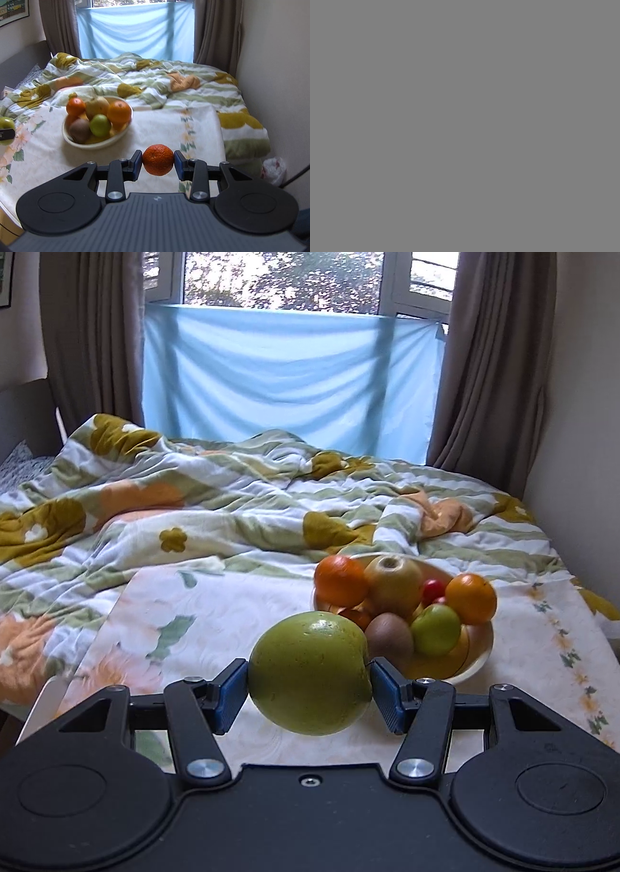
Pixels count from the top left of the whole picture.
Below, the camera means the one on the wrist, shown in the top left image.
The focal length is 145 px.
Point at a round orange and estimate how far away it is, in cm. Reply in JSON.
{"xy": [158, 160], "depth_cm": 12.6}
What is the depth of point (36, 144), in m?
0.313
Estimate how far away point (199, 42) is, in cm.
119.6
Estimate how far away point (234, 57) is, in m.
1.114
